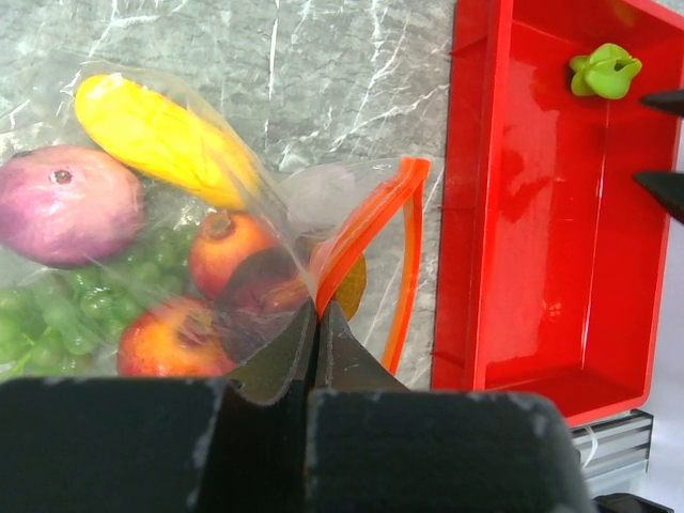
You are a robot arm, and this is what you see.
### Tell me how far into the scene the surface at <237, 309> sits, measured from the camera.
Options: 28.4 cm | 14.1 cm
28.4 cm

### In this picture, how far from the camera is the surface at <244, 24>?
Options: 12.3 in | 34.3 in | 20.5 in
12.3 in

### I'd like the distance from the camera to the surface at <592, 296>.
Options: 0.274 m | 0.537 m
0.537 m

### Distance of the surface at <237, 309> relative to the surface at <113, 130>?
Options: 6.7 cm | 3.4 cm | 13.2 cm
13.2 cm

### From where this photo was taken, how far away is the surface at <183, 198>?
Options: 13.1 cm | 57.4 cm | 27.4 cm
27.4 cm

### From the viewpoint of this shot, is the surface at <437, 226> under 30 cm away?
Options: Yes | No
No

